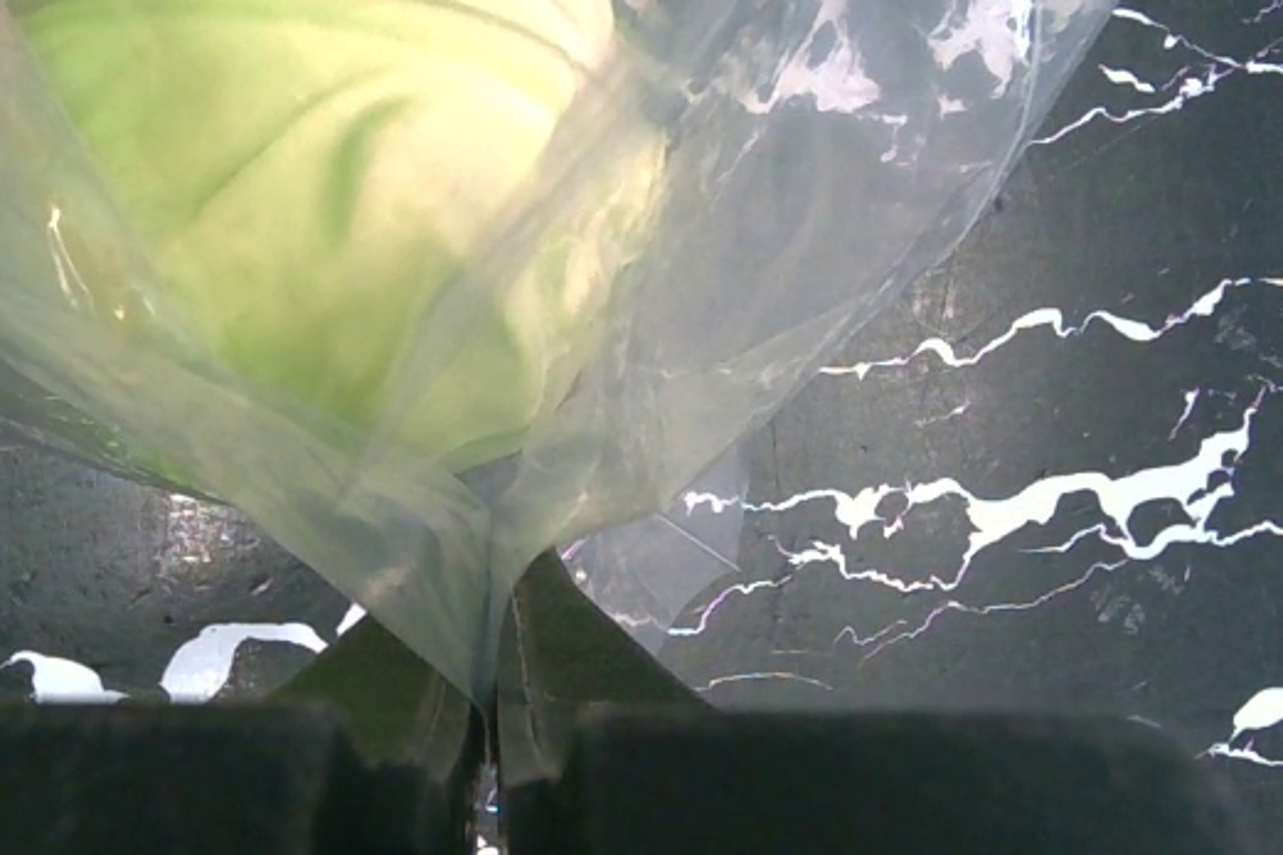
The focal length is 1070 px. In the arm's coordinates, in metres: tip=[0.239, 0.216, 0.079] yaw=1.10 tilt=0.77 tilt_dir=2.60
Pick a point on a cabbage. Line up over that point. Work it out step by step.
Cabbage: at (321, 23)
Spot straight below the gripper: (464, 442)
Gap right in the picture ≈ -0.021 m
Gap up in the picture ≈ 0.066 m
Picture right, in the arm's axes = (cos(yaw), sin(yaw)) = (cos(1.10), sin(1.10)) = (0.454, 0.891)
Picture up, in the arm's axes = (-sin(yaw), cos(yaw)) = (-0.891, 0.454)
Move = gap right × picture right + gap up × picture up = -0.021 × (0.454, 0.891) + 0.066 × (-0.891, 0.454) = (-0.068, 0.011) m
Target = tip + move = (0.239, 0.216) + (-0.068, 0.011) = (0.171, 0.227) m
Distance to move = √((-0.068)² + 0.011²) = 0.069 m
Lined up before moving (within 0.02 m)? 0.069 ≥ 0.02, so no
